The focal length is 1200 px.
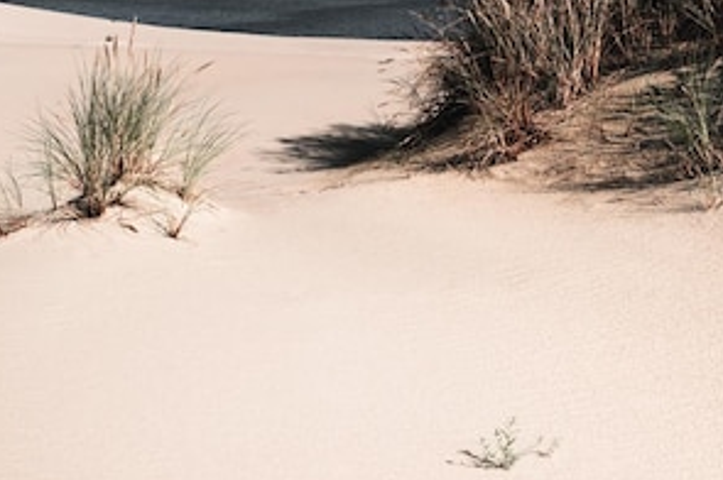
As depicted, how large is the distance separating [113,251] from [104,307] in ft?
1.94

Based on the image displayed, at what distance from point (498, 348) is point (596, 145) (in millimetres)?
2805

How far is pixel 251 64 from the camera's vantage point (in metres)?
14.9

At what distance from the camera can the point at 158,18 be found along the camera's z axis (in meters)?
49.5

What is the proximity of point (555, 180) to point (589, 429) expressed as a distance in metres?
3.10

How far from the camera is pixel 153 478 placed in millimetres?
3453

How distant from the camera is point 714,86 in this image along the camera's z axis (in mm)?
6924

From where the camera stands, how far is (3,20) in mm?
26057

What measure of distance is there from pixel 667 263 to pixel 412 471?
2.28 metres

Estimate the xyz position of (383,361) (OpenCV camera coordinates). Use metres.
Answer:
(0.08, 0.43, 4.34)

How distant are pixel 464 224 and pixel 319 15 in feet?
166

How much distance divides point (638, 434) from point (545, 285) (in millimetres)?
1459

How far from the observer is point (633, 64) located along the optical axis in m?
7.74

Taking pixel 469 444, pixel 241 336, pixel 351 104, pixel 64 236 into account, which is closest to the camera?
pixel 469 444

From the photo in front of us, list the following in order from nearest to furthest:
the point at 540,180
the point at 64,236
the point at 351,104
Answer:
the point at 64,236 → the point at 540,180 → the point at 351,104

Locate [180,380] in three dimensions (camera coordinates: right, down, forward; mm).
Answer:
(-630, 489, 4143)

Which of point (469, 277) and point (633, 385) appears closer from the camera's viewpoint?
point (633, 385)

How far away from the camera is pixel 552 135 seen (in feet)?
23.8

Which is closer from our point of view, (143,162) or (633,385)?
(633,385)

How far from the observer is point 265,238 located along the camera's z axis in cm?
585

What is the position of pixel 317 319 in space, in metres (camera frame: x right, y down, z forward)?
(-0.18, 0.31, 4.74)

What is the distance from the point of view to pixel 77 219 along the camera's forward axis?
5669mm

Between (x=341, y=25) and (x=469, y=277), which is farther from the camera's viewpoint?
(x=341, y=25)
